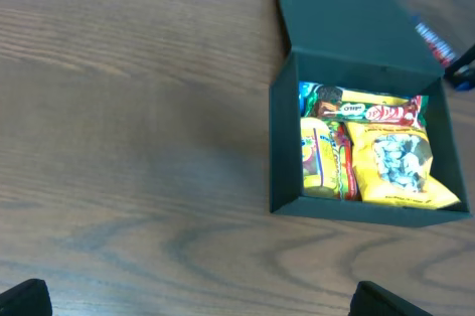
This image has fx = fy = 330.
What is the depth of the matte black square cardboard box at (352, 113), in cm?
39.9
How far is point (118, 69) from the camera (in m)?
0.430
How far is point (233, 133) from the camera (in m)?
0.425
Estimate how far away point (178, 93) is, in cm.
43.2
